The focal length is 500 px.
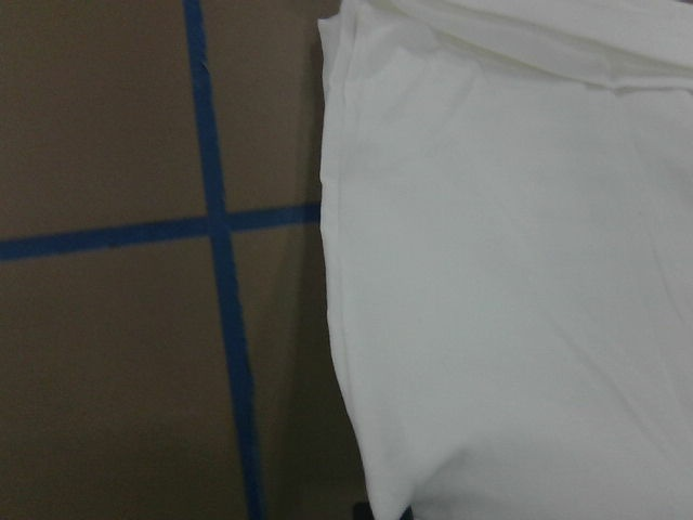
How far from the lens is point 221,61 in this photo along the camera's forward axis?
0.28 m

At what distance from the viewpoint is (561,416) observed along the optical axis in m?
0.22

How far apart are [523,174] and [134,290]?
205mm

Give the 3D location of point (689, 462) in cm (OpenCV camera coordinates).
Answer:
(15.2, 8.8, 22.2)

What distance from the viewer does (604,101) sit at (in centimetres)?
29.3

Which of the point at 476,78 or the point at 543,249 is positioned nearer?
the point at 543,249

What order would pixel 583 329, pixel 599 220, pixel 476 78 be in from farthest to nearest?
1. pixel 476 78
2. pixel 599 220
3. pixel 583 329

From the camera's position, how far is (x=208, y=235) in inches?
9.60

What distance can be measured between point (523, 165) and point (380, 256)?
9.8cm

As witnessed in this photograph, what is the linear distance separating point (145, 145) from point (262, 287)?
9.6cm

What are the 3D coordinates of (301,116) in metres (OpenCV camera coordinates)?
(-0.024, -0.078, 0.268)

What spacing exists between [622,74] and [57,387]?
1.131 feet

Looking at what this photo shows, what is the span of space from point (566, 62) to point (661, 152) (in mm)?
75

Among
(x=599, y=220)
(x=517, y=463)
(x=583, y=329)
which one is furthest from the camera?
(x=599, y=220)

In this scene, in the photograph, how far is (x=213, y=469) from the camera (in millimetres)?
214

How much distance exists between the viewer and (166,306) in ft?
0.76

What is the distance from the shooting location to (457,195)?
26.0 centimetres

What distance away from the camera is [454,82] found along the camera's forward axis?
0.28 meters

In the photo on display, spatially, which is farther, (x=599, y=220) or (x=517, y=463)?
(x=599, y=220)

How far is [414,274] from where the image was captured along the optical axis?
0.789 feet

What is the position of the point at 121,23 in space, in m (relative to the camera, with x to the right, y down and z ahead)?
(-0.124, -0.132, 0.277)

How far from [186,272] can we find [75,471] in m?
0.10
